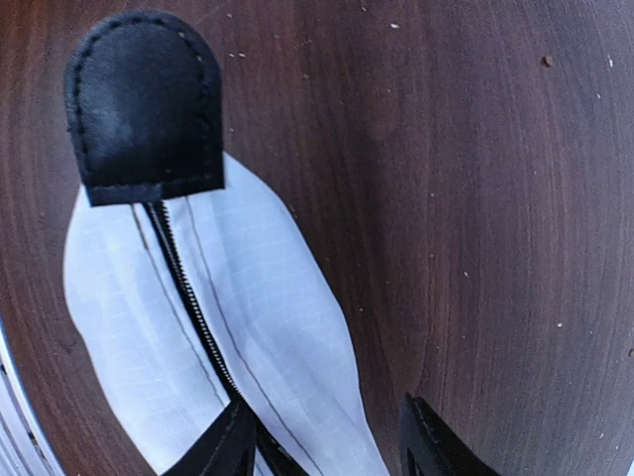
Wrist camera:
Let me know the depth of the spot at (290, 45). 16.9 centimetres or so.
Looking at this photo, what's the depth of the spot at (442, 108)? The camera is 18.5 centimetres from the spot at (442, 108).
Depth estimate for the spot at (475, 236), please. Depth: 19.6 centimetres.
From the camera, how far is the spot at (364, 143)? Its depth is about 18.0 centimetres.
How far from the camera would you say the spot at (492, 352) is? That's 20.7 centimetres.
